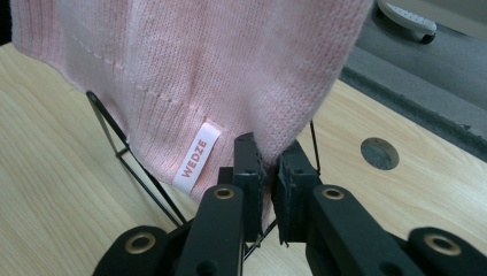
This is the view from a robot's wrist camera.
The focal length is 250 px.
<question>Where along the depth axis is the cloth near (102, 38), counting from the camera, in inches? Leave out the unit.</question>
<answer>4.4</answer>
<question>Where along the depth axis is the white label near (186, 176), counting from the camera, in inches? Leave out the unit.</question>
<answer>5.5</answer>
<question>need width of the white label near (186, 176)
[inches] Leave out the unit.</question>
<answer>0.4</answer>
